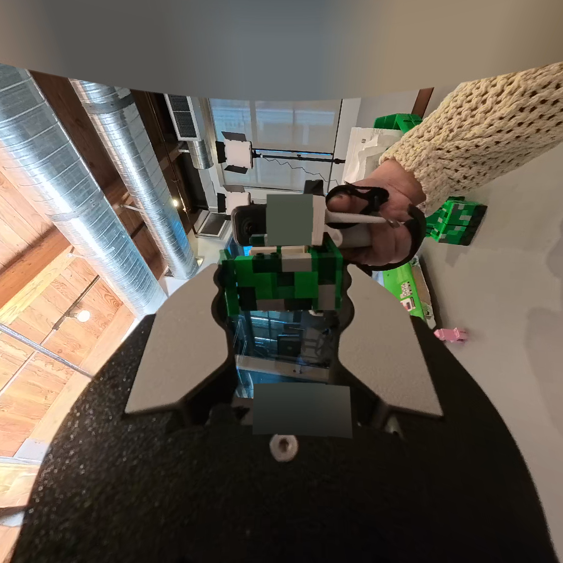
> If I'm looking through this camera, how far away is the point at 359,213 in feet?
0.6 ft
> Checking: how far is the point at 359,213 from the point at 93,113 in feet?
8.8 ft
> need distance the point at 15,209 to the point at 305,481
Answer in feet.
9.8 ft
> The point at 9,347 from the point at 239,108, distance in feet?
13.2 ft
